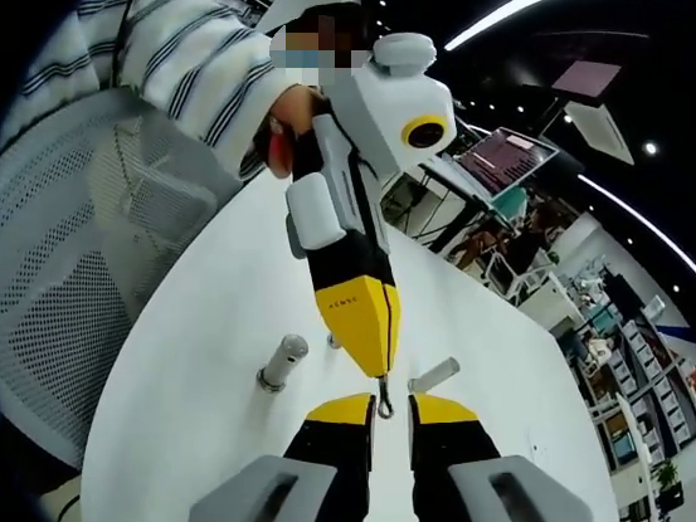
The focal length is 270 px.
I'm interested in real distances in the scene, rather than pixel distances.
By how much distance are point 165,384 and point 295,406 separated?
4.42 inches

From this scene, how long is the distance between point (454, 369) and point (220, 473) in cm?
24.2

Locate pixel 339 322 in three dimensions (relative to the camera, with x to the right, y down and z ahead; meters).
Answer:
(-0.004, 0.026, 0.112)

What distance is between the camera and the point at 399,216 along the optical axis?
2474 millimetres

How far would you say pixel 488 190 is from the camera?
585mm

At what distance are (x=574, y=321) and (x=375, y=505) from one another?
3880 millimetres

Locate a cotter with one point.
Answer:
[387, 399]

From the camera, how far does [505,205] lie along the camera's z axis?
161.4 cm

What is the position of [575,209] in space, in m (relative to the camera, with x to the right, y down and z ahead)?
(5.016, -1.278, 4.286)

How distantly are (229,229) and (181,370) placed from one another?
7.56 inches

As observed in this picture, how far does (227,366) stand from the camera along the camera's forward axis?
0.196m

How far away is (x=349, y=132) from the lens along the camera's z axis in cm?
13.4

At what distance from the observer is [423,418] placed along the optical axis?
0.081 metres

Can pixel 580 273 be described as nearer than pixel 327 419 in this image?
No

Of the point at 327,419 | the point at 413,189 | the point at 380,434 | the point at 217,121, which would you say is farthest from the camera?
the point at 413,189

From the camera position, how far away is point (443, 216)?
1.960 m

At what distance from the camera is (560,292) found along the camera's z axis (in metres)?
2.476

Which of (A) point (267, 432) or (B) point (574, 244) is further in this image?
(B) point (574, 244)
